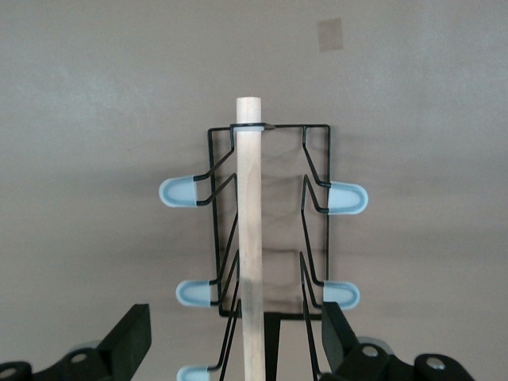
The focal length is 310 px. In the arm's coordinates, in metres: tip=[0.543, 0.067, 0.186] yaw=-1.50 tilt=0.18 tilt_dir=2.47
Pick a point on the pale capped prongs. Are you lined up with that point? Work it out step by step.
Pale capped prongs: at (181, 191)
Going straight down, the gripper lands at: (241, 296)
Error right in the picture: about -0.042 m
Error up in the picture: about 0.056 m
Picture right, in the arm's axes = (cos(yaw), sin(yaw)) = (cos(-1.50), sin(-1.50)) = (0.071, -0.997)
Picture up, in the arm's axes = (-sin(yaw), cos(yaw)) = (0.997, 0.071)
Move = error right * picture right + error up * picture up = -0.042 * (0.071, -0.997) + 0.056 * (0.997, 0.071) = (0.053, 0.046) m
Target = tip + move = (0.543, 0.067) + (0.053, 0.046) = (0.596, 0.113) m
Length of the move = sqrt(0.053^2 + 0.046^2) = 0.070 m
Lined up (within 0.02 m)? 0.070 >= 0.02, so no
